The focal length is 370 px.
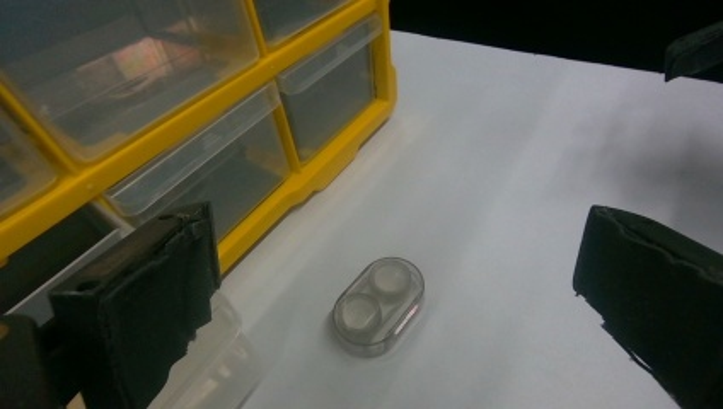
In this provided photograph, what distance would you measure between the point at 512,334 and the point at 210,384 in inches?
7.05

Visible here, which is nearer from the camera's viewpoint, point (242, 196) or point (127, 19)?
point (127, 19)

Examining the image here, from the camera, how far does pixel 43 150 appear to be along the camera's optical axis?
15.2cm

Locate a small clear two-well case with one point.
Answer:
(379,305)

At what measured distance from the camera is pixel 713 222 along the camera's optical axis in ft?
0.837

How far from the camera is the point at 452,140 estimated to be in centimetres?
34.2

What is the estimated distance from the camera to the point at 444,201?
293mm

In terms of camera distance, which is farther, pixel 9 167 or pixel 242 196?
pixel 242 196

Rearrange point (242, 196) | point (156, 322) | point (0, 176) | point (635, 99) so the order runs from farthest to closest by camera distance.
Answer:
point (635, 99)
point (242, 196)
point (0, 176)
point (156, 322)

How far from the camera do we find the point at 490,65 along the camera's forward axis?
0.426 metres

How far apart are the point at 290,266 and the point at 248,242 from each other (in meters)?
0.035

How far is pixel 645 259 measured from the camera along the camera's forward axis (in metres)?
0.069

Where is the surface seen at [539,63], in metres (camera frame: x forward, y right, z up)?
(0.418, 0.202, 0.161)

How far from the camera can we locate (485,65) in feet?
1.400

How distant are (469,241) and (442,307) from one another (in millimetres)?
57

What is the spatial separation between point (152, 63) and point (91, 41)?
0.026 m

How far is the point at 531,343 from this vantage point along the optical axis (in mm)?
213

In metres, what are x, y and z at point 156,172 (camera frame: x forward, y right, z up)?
(0.188, -0.105, 0.016)
